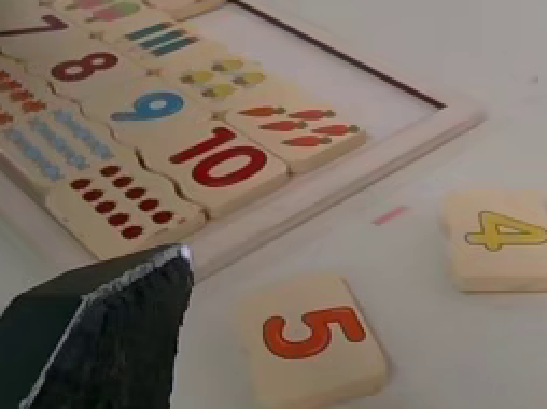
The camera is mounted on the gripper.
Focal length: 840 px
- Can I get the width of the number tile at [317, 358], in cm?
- It measures about 2.7 cm.
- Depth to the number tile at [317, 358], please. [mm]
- Roughly 179 mm.
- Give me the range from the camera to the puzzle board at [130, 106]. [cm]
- The puzzle board at [130, 106] sits about 25.4 cm away.
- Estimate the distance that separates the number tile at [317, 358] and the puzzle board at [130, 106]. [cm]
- 11.7 cm
